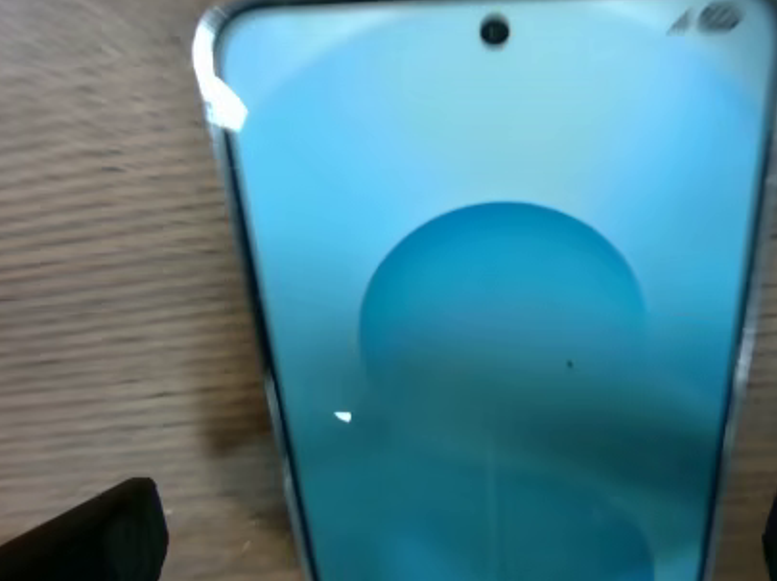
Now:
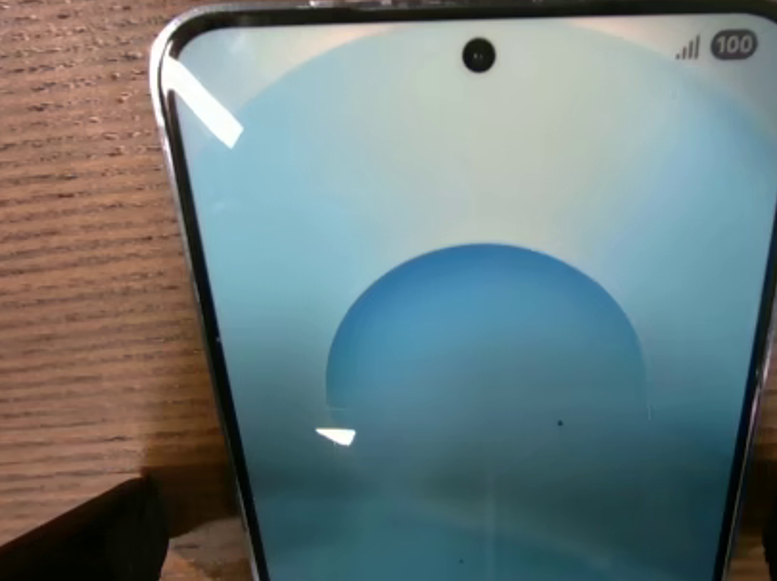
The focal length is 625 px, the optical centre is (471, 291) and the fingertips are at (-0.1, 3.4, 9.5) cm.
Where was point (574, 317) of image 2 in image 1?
[582, 267]
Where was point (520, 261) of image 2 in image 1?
[534, 217]
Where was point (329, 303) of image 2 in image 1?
[361, 261]
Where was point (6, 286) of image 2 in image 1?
[61, 255]
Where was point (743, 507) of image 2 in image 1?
[734, 441]
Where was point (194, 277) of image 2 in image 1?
[241, 242]
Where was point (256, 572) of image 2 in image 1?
[296, 517]
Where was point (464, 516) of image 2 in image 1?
[479, 452]
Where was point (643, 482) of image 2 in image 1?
[645, 419]
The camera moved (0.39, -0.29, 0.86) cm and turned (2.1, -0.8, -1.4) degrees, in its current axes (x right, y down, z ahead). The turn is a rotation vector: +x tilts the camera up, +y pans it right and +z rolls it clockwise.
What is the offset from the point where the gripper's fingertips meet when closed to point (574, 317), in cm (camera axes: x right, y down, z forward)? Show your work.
In image 1: (582, 267)
Lens distortion: small
Without the rotation = (582, 267) rotated by (-2.1, 0.8, 1.4) degrees = (591, 293)
Shift in y = 293 - 317 = -24 px
Pixels from centre = 293 - 291 = 2 px
Depth = (focal length · move down - pixels from centre · move ahead) / shift = (625 · (-0.29) - 2 · 0.86) / (-24) = (-181.25 - 1.72) / (-24) = -182.97 / (-24) = 7.6 cm
Right of the camera = (x - centre x) · depth / focal length = (574 - 471) · 7.6 / 625 = 1.3 cm
Down from the camera = (y - centre y) · depth / focal length = (317 - 291) · 7.6 / 625 = 0.3 cm
Offset = (right, down, depth) - fingertips = (1.3, 0.3, 7.6) - (-0.1, 3.4, 9.5) = (1.4, -3.1, -1.9) cm
Would closing now pinch that exact spot? no
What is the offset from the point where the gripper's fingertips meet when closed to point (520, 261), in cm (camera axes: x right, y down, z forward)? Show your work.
In image 1: (534, 217)
Lens distortion: small
Without the rotation = (534, 217) rotated by (-2.1, 0.8, 1.4) degrees = (544, 242)
Shift in x = 544 - 520 = 24 px
Pixels from centre = 544 - 471 = 73 px
Depth = (focal length · move right - pixels from centre · move ahead) / shift = (625 · 0.39 - 73 · 0.86) / 24 = (243.75 - 62.78) / 24 = 180.97 / 24 = 7.5 cm
Right of the camera = (x - centre x) · depth / focal length = (520 - 471) · 7.5 / 625 = 0.6 cm
Down from the camera = (y - centre y) · depth / focal length = (261 - 291) · 7.5 / 625 = -0.4 cm
Offset = (right, down, depth) - fingertips = (0.6, -0.4, 7.5) - (-0.1, 3.4, 9.5) = (0.7, -3.8, -2.0) cm
Would closing now pinch that exact spot? no
